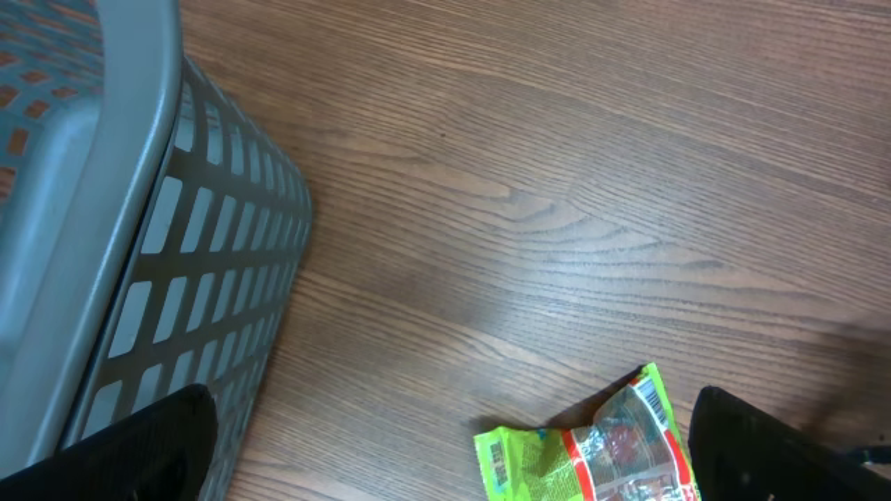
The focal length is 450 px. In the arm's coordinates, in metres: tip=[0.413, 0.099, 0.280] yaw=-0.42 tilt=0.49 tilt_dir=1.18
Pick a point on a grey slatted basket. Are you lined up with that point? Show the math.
Grey slatted basket: at (202, 237)
Going straight down, the gripper lands at: (451, 304)
Error right in the picture ≈ -0.099 m
Error up in the picture ≈ 0.042 m
Picture right, in the arm's axes = (cos(yaw), sin(yaw)) = (cos(-0.42), sin(-0.42)) = (0.913, -0.408)
Picture up, in the arm's axes = (-sin(yaw), cos(yaw)) = (0.408, 0.913)
Move = error right × picture right + error up × picture up = -0.099 × (0.913, -0.408) + 0.042 × (0.408, 0.913) = (-0.073, 0.079) m
New position = tip + move = (0.413, 0.099) + (-0.073, 0.079) = (0.340, 0.178) m
Distance to move = √((-0.073)² + 0.079²) = 0.108 m
Lined up (within 0.02 m)? 0.108 ≥ 0.02, so no
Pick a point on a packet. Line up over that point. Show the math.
Packet: at (617, 459)
Going straight down, the gripper lands at: (451, 304)
Error right in the picture ≈ 0.127 m
Error up in the picture ≈ -0.113 m
Picture right, in the arm's axes = (cos(yaw), sin(yaw)) = (cos(-0.42), sin(-0.42)) = (0.913, -0.408)
Picture up, in the arm's axes = (-sin(yaw), cos(yaw)) = (0.408, 0.913)
Move = error right × picture right + error up × picture up = 0.127 × (0.913, -0.408) + (-0.113) × (0.408, 0.913) = (0.070, -0.155) m
New position = tip + move = (0.413, 0.099) + (0.070, -0.155) = (0.483, -0.056) m
Distance to move = √(0.070² + (-0.155)²) = 0.170 m
Lined up before moving (within 0.02 m)? 0.170 ≥ 0.02, so no
